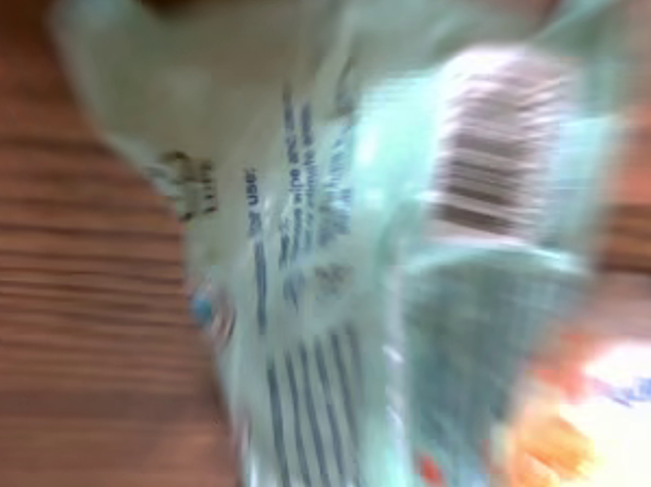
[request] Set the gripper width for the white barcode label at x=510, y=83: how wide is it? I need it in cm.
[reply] Approximately 1.5 cm.
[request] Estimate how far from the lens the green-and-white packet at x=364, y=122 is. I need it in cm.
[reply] Approximately 8.9 cm.
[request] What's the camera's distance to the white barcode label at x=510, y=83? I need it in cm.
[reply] Approximately 8.9 cm.
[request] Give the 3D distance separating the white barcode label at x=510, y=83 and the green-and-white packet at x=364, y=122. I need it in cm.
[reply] Approximately 1.9 cm.
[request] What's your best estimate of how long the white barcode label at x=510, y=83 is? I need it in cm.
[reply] Approximately 2.6 cm.
